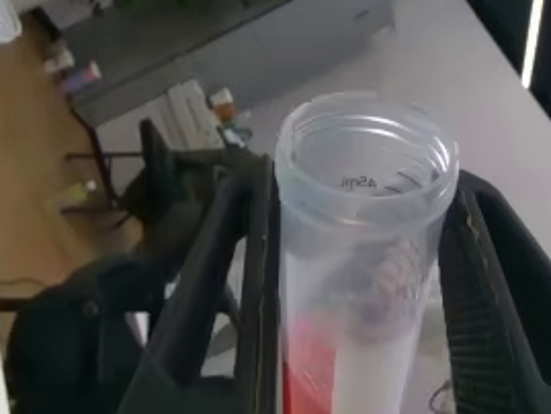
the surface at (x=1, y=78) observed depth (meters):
2.67
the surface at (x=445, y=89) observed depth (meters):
3.76
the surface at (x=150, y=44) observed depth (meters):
3.32
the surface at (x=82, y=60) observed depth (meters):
3.36
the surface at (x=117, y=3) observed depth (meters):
3.10
